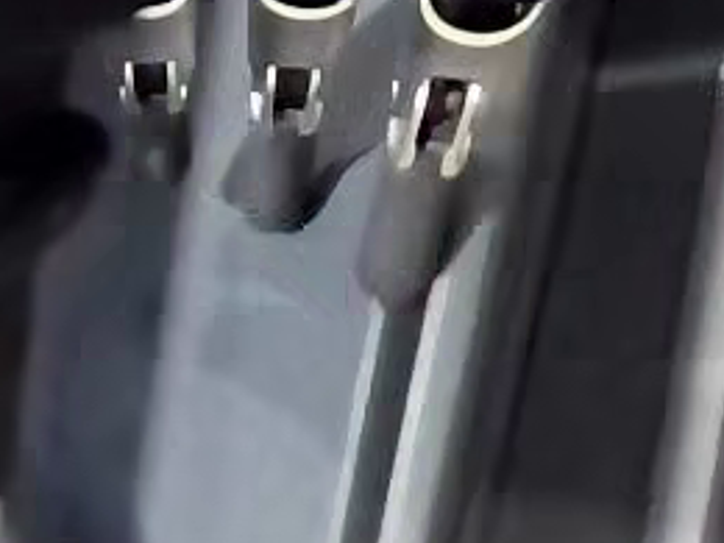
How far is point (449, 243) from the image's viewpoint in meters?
0.153

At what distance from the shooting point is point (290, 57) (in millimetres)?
131

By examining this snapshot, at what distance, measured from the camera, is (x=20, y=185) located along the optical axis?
0.057 m

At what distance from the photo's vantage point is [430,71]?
4.97 inches

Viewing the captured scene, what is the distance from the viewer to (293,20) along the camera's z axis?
5.06 inches

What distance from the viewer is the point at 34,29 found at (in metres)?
0.054
